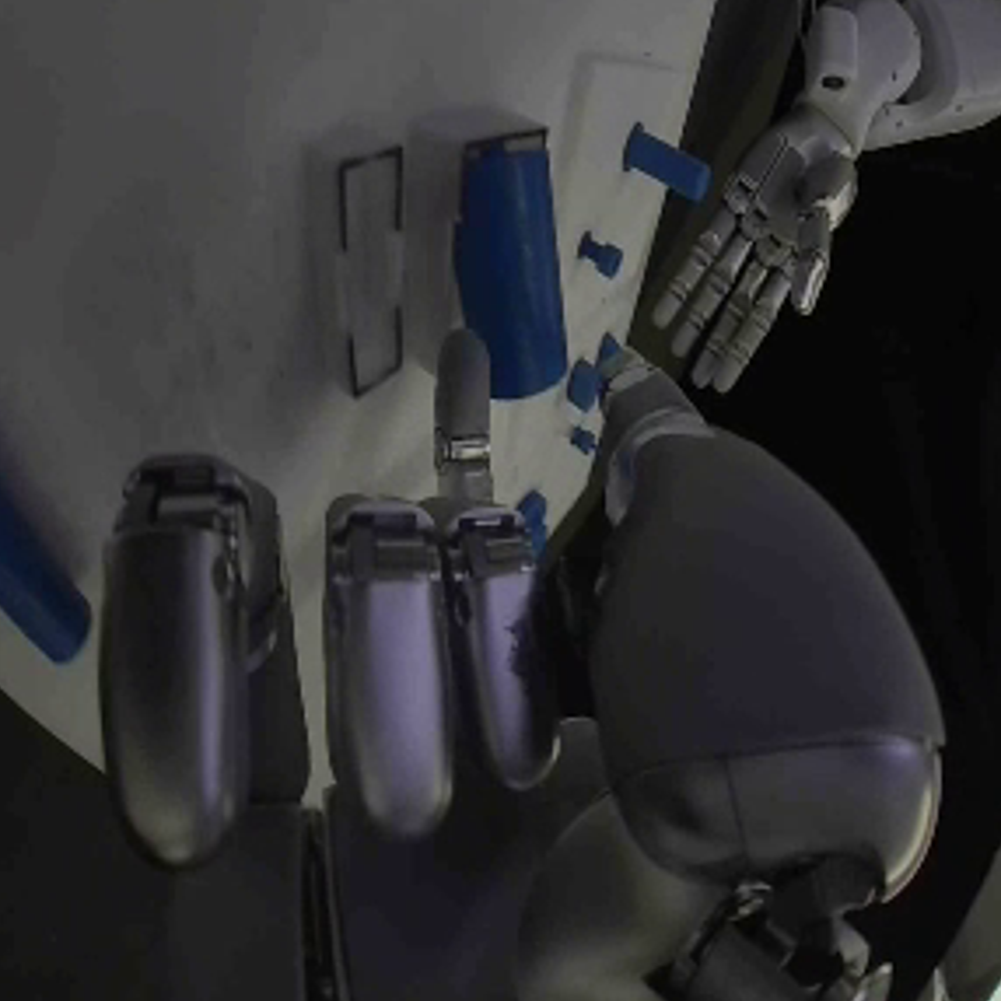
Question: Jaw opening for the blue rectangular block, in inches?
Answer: 1.1

